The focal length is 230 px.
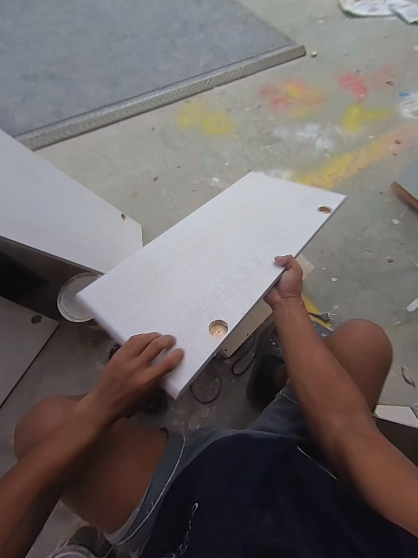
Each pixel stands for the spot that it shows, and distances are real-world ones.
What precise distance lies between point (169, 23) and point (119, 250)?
205.0 centimetres

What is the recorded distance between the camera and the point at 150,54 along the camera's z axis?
1.617 metres

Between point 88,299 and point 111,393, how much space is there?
0.222 m

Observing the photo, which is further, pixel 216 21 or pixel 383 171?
pixel 216 21

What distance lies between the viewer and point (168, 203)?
1.143m

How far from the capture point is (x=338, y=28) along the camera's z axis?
1777 mm

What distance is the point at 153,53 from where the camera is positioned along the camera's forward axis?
5.349 feet

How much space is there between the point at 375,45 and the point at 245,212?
2.108m

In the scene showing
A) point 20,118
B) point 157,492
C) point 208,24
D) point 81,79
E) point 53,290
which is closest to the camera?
point 157,492

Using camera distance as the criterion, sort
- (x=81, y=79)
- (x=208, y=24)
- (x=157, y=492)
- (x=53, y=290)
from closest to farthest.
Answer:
(x=157, y=492), (x=53, y=290), (x=81, y=79), (x=208, y=24)

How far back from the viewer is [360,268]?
1009mm

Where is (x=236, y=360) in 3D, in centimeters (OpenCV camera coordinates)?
(10.1, 29.5, 84.5)

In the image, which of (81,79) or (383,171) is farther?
(81,79)

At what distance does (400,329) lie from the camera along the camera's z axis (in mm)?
895

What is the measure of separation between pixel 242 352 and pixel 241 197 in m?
0.533

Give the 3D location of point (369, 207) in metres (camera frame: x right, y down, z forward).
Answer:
(0.754, -0.337, 1.101)

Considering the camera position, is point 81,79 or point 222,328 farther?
point 81,79

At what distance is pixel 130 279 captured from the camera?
1.680 feet

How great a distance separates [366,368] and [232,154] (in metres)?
1.224

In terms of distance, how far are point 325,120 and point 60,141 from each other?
5.107 ft

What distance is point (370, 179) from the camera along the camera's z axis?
1.187 metres

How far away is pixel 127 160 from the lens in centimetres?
128.1

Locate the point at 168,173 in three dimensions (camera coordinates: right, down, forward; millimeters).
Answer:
(-216, -561, 1247)
